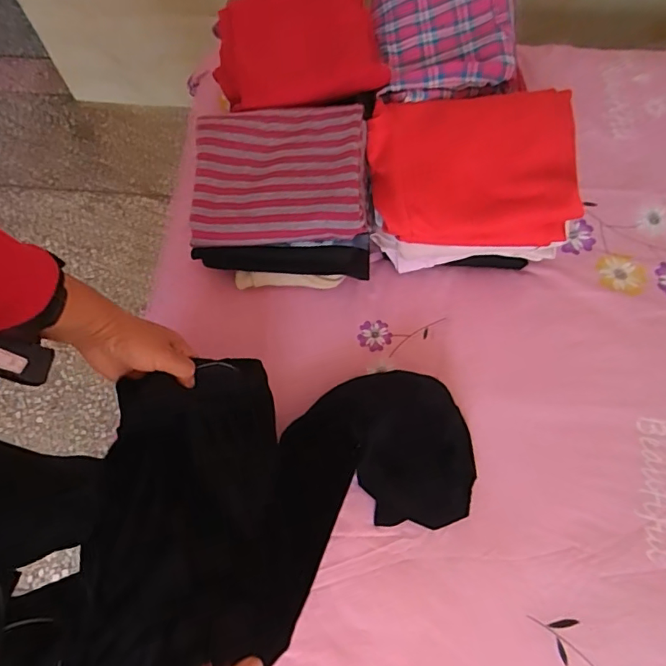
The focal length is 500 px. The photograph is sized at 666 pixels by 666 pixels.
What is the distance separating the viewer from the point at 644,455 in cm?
60.6

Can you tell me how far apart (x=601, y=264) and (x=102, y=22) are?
121.4 cm

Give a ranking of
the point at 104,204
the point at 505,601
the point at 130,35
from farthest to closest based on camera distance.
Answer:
the point at 104,204
the point at 130,35
the point at 505,601

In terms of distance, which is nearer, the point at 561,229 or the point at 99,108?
the point at 561,229

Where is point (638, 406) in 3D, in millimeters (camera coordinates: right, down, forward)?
(381, 92, 622)

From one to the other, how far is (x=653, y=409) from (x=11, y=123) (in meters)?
1.668

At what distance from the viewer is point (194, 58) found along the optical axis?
1244mm

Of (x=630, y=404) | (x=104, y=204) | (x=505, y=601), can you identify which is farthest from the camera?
(x=104, y=204)

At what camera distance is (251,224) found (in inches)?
23.09

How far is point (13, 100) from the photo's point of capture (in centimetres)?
141.7

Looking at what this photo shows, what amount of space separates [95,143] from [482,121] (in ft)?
3.917

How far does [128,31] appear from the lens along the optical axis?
118.6 cm

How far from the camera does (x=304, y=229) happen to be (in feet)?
1.922

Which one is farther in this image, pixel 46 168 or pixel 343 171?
pixel 46 168

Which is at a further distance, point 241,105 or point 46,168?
point 46,168

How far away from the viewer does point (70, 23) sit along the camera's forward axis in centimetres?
119.4

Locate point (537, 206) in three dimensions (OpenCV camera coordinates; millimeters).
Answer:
(239, -148, 584)

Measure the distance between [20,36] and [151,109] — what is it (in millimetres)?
504

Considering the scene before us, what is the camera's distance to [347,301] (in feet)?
2.233

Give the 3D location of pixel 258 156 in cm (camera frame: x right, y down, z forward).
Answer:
(-9.1, -21.6, 60.7)

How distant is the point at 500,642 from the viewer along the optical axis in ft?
1.798

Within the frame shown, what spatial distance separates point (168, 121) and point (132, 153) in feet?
0.452

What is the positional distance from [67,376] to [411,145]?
3.237ft
